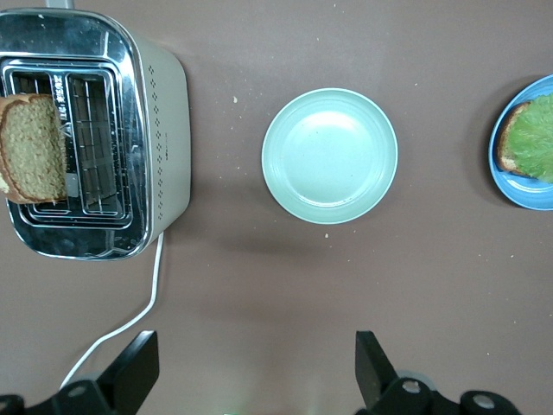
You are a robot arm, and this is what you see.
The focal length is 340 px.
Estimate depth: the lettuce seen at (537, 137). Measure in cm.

roughly 46.3 cm

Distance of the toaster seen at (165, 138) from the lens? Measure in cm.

roughly 38.7 cm

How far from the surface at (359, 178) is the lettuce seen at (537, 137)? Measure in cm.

roughly 25.0 cm

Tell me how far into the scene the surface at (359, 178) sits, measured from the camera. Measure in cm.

roughly 51.4 cm

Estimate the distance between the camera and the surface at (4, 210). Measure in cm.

roughly 54.2 cm

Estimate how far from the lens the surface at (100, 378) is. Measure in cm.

roughly 11.4 cm

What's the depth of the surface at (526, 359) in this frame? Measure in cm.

roughly 60.7 cm

